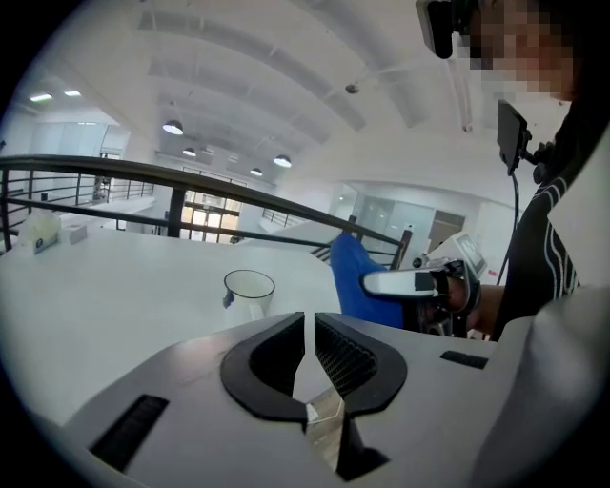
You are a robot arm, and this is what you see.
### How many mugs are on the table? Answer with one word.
One

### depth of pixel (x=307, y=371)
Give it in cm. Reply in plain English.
About 18.2 centimetres from the camera.

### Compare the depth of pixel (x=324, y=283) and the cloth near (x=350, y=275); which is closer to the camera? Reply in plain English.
The cloth near (x=350, y=275) is closer.

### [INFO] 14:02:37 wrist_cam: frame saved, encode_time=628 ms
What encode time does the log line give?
628 ms

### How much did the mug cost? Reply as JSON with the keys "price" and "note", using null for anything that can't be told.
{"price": null, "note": "The photo doesn't show what the mug cost."}

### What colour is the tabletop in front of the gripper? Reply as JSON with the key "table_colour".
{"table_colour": "white"}

